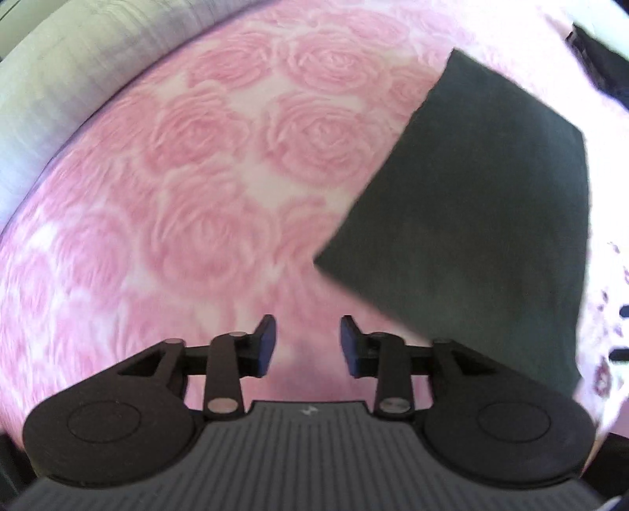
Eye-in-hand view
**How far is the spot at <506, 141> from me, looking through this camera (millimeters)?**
253

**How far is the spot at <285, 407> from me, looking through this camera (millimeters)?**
62

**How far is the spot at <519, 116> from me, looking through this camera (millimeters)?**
262

